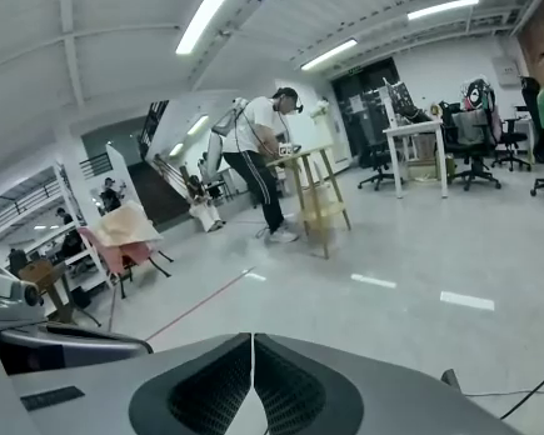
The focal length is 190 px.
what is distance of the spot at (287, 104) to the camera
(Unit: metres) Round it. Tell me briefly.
It's roughly 1.7 m from the lens.
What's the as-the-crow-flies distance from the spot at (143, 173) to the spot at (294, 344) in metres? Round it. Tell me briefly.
Straight line: 6.5 m.
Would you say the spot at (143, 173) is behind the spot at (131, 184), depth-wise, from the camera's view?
Yes.
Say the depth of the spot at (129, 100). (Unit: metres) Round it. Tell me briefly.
2.4 m or so.
